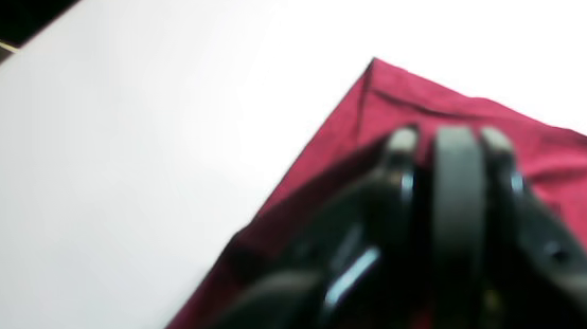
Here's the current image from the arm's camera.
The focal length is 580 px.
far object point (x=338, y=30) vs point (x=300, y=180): point (x=338, y=30)
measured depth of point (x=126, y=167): 31.2 cm
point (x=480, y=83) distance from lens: 35.1 cm
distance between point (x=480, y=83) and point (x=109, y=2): 22.4 cm
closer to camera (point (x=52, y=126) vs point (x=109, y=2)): point (x=52, y=126)
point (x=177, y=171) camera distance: 31.0 cm
